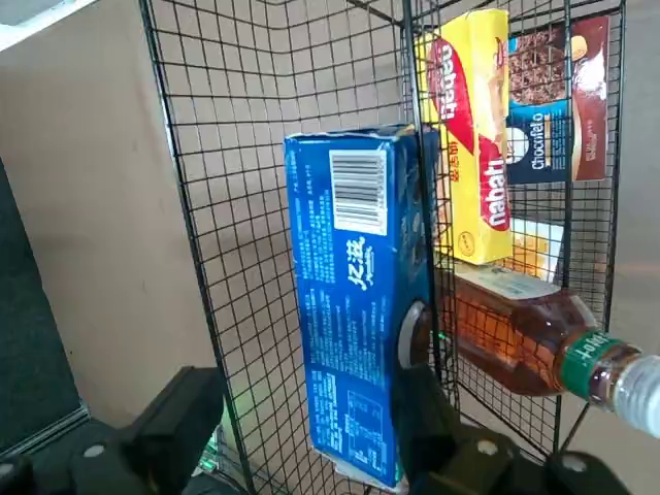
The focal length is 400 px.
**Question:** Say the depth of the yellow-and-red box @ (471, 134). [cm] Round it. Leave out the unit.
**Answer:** 32

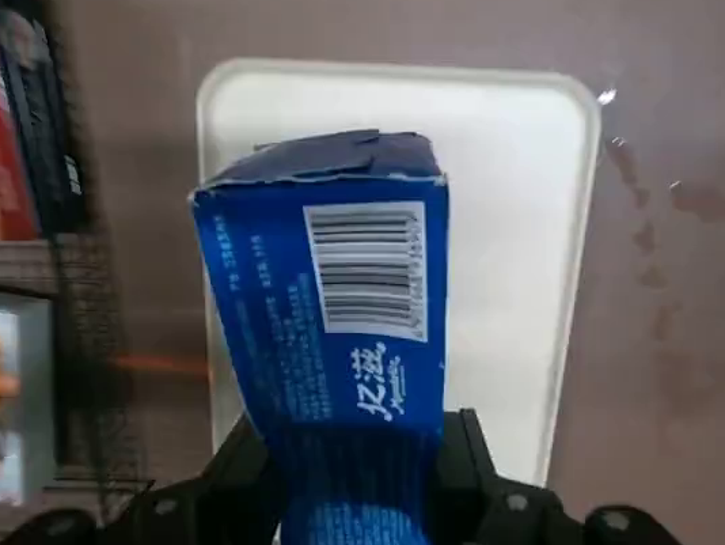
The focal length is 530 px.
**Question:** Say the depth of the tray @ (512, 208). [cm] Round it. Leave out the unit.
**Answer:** 36

